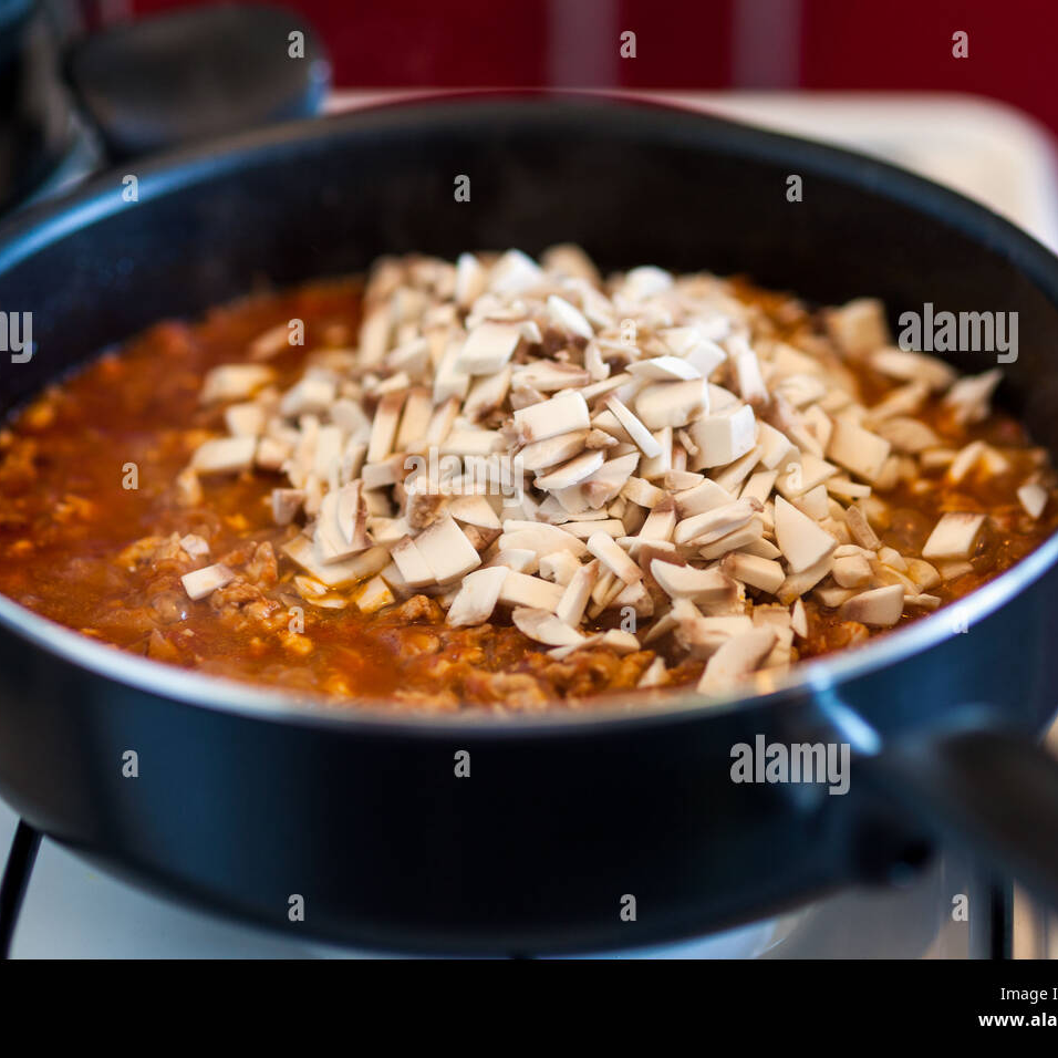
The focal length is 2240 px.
1. For this image, determine the depth of the spot at 194,515. No need to be exact. Reply in plain English.
The distance from the camera to the spot at 194,515 comes out to 0.55 m.
2. Tell me how far into the scene the spot at 628,459 sits, measured from the camera. No need to be exact. Reply in plain English.
Looking through the camera, the spot at 628,459 is about 0.51 m away.
3. Tell me the distance between the camera and the mushroom slice with brown skin located at 692,582. No need to be exact. Reply in plain English.
The camera depth at the mushroom slice with brown skin located at 692,582 is 0.48 m.
4. Which is at a greater distance from the camera, the spot at 572,887 or the spot at 727,159? Reply in plain English.
Measured from the camera, the farther of the spot at 572,887 and the spot at 727,159 is the spot at 727,159.
5. need distance the mushroom slice with brown skin located at 692,582 to the spot at 572,887
No need to be exact. Reply in plain English.
Straight-line distance, the mushroom slice with brown skin located at 692,582 to the spot at 572,887: 0.09 m.
